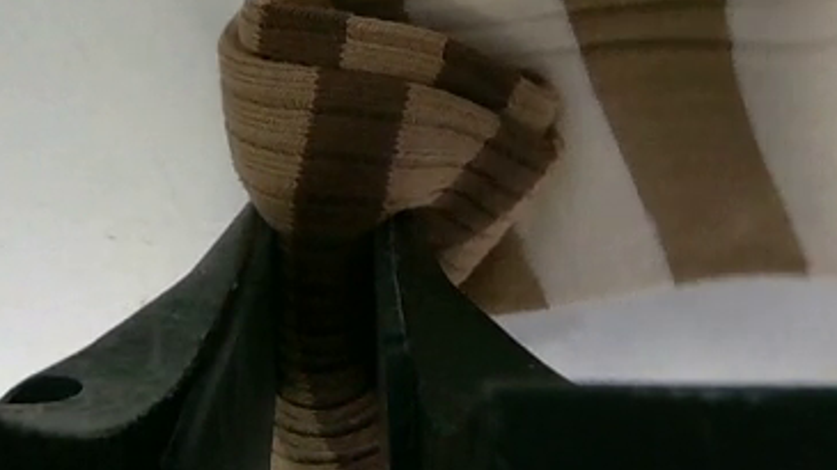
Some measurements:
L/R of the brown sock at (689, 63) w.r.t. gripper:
Right
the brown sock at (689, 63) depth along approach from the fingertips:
0.9 centimetres
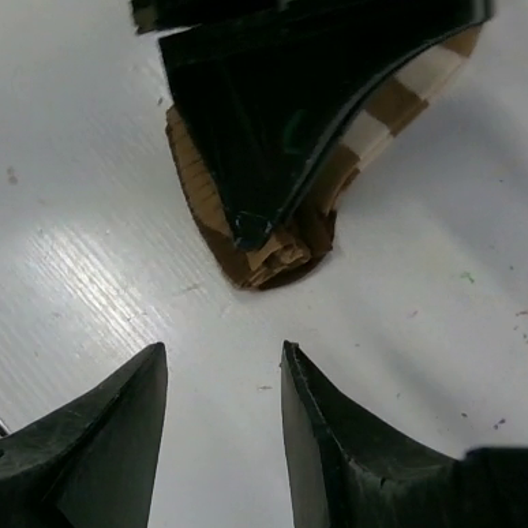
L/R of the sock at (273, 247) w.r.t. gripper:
Right
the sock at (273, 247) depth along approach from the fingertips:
7.8 centimetres
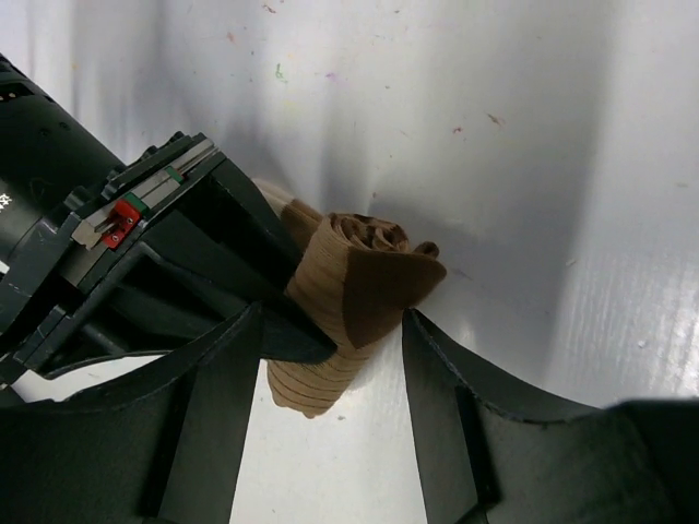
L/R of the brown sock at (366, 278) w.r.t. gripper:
Right
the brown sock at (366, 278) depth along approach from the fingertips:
1.0 centimetres
